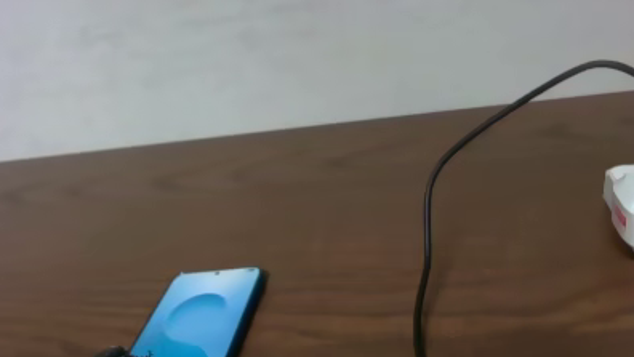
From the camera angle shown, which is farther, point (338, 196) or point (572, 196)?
point (338, 196)

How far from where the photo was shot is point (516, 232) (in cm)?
37.7

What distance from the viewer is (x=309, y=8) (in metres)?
0.56

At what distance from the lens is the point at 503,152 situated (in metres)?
0.48

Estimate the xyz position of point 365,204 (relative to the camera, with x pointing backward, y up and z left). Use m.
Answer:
(-0.460, -0.023, -0.045)

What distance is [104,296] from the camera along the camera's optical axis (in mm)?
428

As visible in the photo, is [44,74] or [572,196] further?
[44,74]

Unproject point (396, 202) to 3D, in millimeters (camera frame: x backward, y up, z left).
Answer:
(-449, -21, -70)

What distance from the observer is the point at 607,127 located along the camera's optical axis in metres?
0.48

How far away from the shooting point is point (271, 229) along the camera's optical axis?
45.8cm

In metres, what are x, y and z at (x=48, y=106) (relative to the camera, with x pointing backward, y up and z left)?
(-0.694, 0.089, 0.330)

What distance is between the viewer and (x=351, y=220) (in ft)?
1.45

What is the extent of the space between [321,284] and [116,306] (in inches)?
6.30

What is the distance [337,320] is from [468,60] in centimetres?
34.4

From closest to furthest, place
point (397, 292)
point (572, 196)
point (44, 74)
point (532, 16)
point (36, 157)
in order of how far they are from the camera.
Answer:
1. point (397, 292)
2. point (572, 196)
3. point (532, 16)
4. point (44, 74)
5. point (36, 157)

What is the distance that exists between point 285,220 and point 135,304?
0.14 meters

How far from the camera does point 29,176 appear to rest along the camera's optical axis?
2.242ft

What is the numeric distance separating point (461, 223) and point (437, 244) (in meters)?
0.03

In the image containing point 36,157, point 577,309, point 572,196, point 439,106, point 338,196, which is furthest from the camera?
point 36,157

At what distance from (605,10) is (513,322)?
0.37 m

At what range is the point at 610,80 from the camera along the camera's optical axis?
534 millimetres

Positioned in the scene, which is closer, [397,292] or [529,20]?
[397,292]

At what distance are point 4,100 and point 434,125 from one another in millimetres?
536
